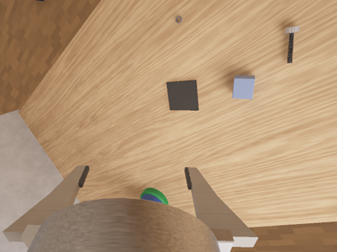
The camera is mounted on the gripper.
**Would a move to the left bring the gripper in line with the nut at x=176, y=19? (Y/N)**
N

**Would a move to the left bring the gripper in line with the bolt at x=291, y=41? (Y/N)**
N

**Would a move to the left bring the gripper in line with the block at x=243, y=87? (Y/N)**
N

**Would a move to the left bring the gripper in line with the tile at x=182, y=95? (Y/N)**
N

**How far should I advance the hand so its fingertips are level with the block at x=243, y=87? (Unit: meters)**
0.212 m

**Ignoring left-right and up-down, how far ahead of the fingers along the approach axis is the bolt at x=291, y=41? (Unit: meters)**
0.216 m

